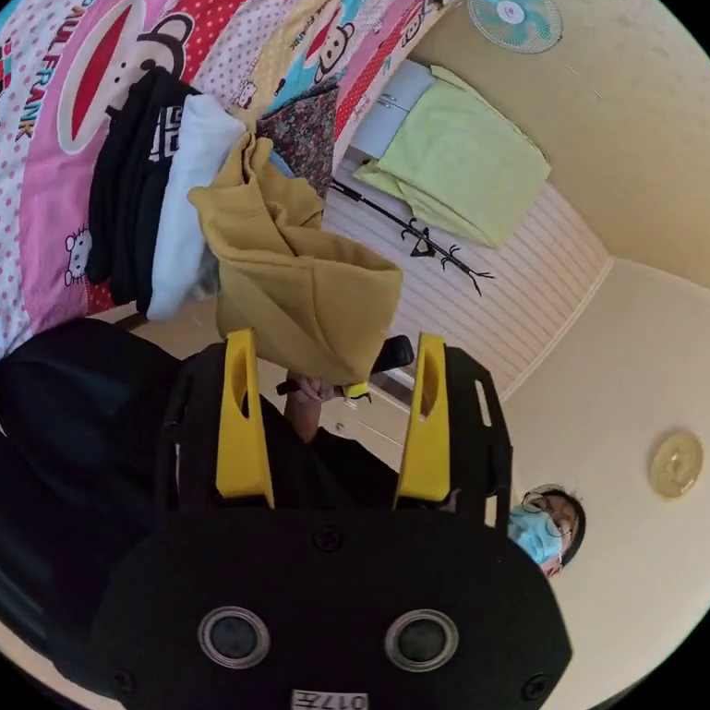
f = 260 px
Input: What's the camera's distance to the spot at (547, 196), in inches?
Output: 55.8
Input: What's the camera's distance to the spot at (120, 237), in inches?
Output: 8.5
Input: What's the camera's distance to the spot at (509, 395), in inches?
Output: 92.6
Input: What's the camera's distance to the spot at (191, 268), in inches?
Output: 11.4
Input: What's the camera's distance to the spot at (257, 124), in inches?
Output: 12.8
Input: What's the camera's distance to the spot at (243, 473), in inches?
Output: 2.5
